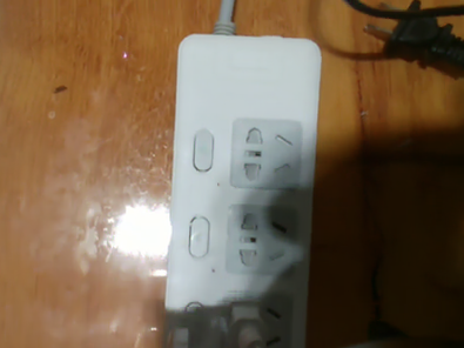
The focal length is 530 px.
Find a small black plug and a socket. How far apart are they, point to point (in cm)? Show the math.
Small black plug: at (419, 40), depth ≈ 26.8 cm
Socket: at (266, 139), depth ≈ 25.8 cm
Gap across the image ≈ 9.3 cm
Depth gap = 26.8 - 25.8 = 1.0 cm
Total distance = sqrt(gap across the image^2 + depth gap^2) = sqrt(9.3^2 + 1.0^2) = 9.4 cm
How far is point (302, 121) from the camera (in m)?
0.257
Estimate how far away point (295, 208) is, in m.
0.258
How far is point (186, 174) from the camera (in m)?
0.259
